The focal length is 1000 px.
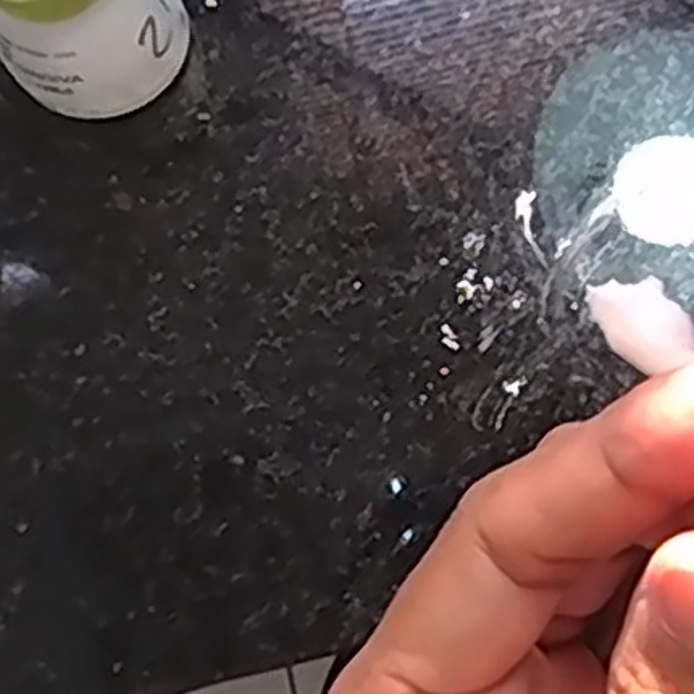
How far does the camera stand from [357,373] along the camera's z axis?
6.99 inches

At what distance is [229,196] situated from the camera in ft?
0.62

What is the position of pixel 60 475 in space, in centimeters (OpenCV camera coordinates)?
(-4.8, 2.1, 18.0)

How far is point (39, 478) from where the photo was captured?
180 millimetres

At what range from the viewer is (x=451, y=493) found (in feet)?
0.56

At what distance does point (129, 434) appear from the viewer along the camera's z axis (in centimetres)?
18.0

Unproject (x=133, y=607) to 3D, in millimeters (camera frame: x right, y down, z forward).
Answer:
(-34, 42, 173)

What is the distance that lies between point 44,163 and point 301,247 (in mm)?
51

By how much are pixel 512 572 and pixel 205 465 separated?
0.07 meters

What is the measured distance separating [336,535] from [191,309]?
0.05m

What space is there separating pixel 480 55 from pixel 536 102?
15mm

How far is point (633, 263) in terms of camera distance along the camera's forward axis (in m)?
0.18

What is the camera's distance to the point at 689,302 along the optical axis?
174 millimetres

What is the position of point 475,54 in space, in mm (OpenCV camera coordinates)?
(25, -57, 188)

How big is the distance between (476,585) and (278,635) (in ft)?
0.18

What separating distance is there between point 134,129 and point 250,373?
5.3cm

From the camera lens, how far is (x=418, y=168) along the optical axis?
0.607ft

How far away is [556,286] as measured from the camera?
177mm
